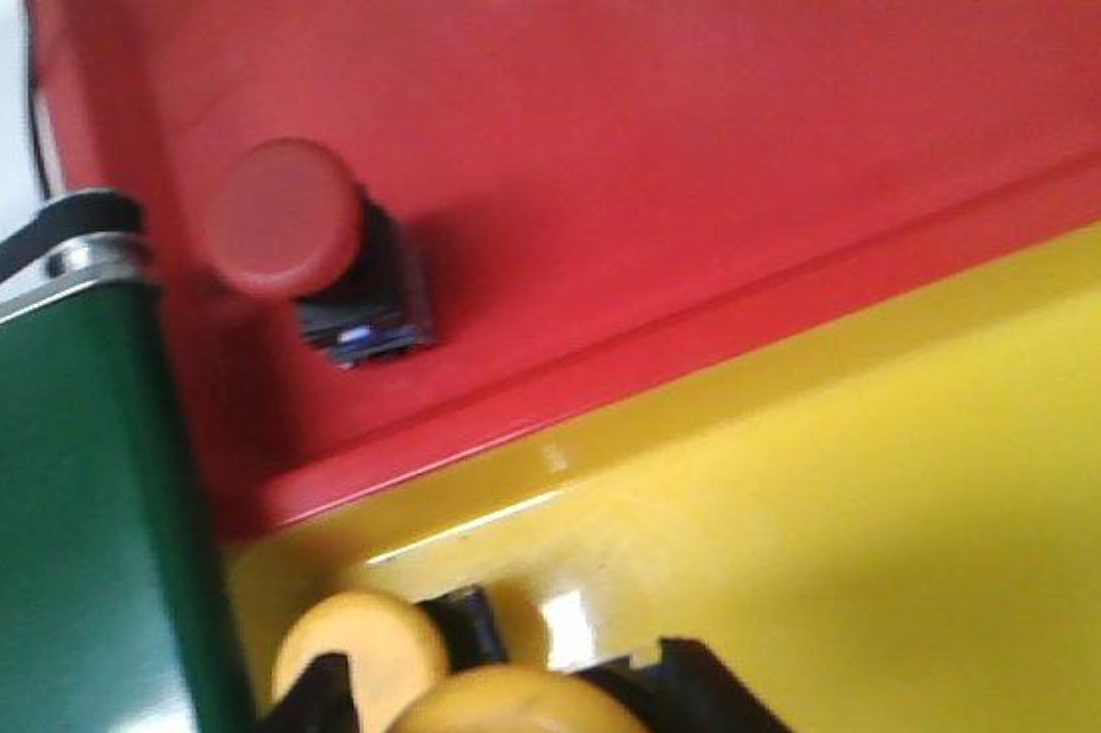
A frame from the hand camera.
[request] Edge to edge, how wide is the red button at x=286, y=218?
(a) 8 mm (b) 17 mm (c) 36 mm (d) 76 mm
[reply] c
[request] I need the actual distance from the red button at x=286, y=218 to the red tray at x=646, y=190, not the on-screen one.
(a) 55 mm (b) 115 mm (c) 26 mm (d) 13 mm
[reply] b
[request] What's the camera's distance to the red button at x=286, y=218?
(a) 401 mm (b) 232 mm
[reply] b
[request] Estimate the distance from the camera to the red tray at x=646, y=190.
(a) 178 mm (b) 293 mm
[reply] b
